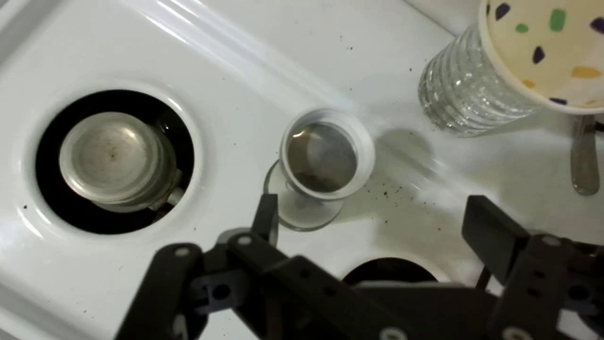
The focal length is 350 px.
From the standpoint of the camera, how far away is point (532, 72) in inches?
5.91

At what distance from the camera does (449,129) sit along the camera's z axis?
0.25 m

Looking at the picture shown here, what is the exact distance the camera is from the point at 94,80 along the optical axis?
0.24 metres

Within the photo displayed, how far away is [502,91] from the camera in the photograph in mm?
182

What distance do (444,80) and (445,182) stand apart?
8.2 centimetres

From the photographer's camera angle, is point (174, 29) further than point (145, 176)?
Yes

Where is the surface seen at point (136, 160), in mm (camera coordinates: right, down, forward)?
(-110, -7, 226)

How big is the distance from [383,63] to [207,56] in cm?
13.2

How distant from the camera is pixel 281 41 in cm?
26.2

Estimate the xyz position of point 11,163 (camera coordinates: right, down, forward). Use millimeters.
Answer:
(-193, -5, 228)

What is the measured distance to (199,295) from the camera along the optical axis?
0.355 feet

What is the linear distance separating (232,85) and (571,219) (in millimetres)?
289

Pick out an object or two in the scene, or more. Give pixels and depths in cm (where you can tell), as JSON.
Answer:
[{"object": "burner", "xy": [111, 158], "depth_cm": 22.4}, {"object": "pale translucent disc", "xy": [307, 210]}]

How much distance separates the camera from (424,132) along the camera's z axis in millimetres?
258

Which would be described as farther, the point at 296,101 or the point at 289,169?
the point at 296,101

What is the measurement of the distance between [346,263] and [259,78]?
0.505ft

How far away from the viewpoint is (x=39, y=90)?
238mm

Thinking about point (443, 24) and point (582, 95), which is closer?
point (582, 95)
